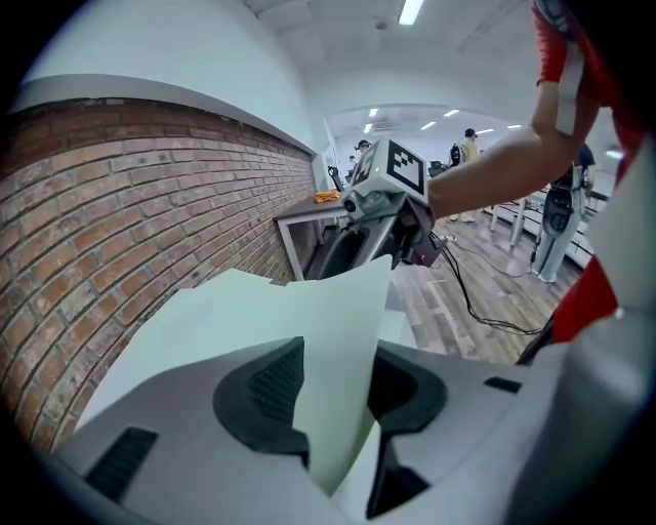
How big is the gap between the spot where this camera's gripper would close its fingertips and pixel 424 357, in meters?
0.065

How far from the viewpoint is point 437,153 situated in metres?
3.887

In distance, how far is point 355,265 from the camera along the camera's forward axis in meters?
0.146

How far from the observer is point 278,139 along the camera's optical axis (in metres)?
1.246

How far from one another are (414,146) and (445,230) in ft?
13.518

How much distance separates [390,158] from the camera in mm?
133

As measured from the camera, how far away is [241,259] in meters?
0.785

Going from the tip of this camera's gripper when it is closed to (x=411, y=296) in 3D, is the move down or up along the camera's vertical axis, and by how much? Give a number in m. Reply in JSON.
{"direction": "down", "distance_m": 0.226}

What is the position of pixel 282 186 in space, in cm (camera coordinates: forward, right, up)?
(132.2, -41.2, 72.3)

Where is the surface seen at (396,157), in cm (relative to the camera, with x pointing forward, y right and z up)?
(13.5, 7.2, 11.1)

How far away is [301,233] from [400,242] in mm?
1666

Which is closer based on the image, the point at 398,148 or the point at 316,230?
the point at 398,148

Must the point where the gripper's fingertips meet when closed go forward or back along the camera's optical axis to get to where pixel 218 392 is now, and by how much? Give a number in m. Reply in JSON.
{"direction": "back", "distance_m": 0.072}

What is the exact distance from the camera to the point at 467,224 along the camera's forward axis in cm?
221.0

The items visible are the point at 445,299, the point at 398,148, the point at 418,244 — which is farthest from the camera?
the point at 445,299

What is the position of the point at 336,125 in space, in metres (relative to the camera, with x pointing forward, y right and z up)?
(4.149, 0.333, 4.618)

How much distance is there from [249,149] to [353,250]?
1.137m

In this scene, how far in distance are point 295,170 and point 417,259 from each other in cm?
191.8

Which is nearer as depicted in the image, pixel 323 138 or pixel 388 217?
pixel 388 217

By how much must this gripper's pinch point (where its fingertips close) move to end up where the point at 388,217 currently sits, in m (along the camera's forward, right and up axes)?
(0.035, 0.054, 0.099)

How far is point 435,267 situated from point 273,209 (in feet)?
5.467

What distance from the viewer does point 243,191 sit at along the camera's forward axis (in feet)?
2.658

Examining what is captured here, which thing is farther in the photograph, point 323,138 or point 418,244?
point 323,138

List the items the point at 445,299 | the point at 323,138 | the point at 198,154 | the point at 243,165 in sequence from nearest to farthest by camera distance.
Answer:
the point at 198,154 → the point at 243,165 → the point at 445,299 → the point at 323,138

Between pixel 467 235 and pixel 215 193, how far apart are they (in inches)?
115.96

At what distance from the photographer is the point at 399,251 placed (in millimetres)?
146

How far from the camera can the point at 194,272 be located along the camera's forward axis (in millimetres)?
502
